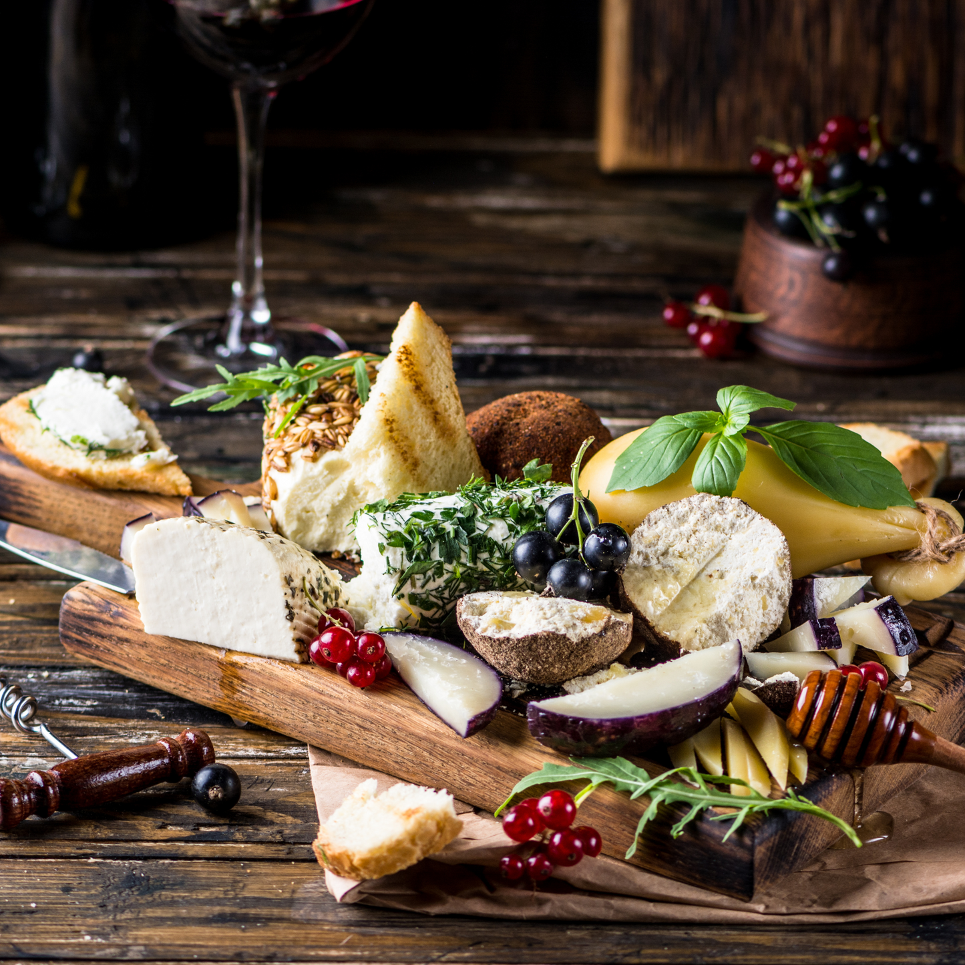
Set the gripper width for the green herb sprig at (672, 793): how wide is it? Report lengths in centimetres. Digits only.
2.6
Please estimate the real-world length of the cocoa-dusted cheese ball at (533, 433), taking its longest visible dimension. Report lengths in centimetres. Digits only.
4.6
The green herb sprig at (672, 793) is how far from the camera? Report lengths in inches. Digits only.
19.2
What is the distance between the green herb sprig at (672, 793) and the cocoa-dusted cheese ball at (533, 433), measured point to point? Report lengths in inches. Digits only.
6.5
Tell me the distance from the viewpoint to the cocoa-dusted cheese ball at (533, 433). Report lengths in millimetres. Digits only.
615
